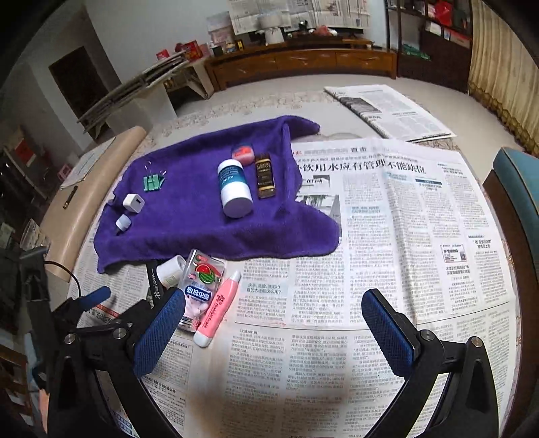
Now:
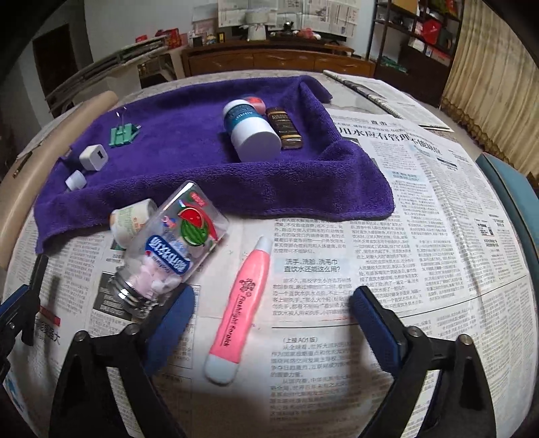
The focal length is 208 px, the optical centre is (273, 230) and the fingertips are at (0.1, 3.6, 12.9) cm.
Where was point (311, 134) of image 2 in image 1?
[282, 183]
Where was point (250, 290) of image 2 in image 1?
[221, 301]
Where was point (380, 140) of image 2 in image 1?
[353, 171]
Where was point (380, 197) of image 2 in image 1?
[325, 238]
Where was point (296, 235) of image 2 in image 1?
[257, 268]
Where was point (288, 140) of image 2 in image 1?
[264, 191]
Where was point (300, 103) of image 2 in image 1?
[281, 148]
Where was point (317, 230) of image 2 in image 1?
[271, 265]
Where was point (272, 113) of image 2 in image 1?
[257, 162]
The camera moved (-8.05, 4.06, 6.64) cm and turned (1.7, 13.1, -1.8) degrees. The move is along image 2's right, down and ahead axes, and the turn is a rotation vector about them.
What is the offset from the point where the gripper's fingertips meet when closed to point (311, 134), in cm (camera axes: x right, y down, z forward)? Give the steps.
Same point in image 1: (282, 183)
Lens distortion: small
With the camera's turn undone = (282, 183) rotated by (-1.7, -13.1, 1.8) degrees = (235, 188)
Disparity in x = 235 - 311 = -76 px
Pixels from centre = 235 - 273 = -38 px
Depth = (focal length · move right - pixels from centre · move ahead) / disparity = (208 · (-8.05) - (-38) · 6.64) / (-76) = (-1674.4 - (-252.32)) / (-76) = -1422.08 / (-76) = 18.7 cm
Right of the camera ≈ 3.7 cm
Down from the camera ≈ -9.4 cm
From the fingertips = (right, down, depth) - fingertips = (3.7, -9.4, 18.7) - (0.1, 3.6, 12.9) = (3.6, -13.0, 5.8) cm
Is that point where the fingertips would close? no
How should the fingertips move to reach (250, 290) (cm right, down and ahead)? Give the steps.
Same point in image 1: (221, 301)
Lens distortion: small
With the camera's turn undone = (221, 301) rotated by (-1.7, -13.1, 1.8) degrees = (163, 312)
Disparity in x = 163 - 250 = -87 px
Pixels from centre = 163 - 273 = -110 px
Depth = (focal length · move right - pixels from centre · move ahead) / disparity = (208 · (-8.05) - (-110) · 6.64) / (-87) = (-1674.4 - (-730.4)) / (-87) = -944 / (-87) = 10.9 cm
Right of the camera = (x - centre x) · depth / focal length = (250 - 273) · 10.9 / 208 = -1.2 cm
Down from the camera = (y - centre y) · depth / focal length = (290 - 230) · 10.9 / 208 = 3.1 cm
From the fingertips = (right, down, depth) - fingertips = (-1.2, 3.1, 10.9) - (0.1, 3.6, 12.9) = (-1.3, -0.5, -2.0) cm
Is that point where the fingertips would close? yes
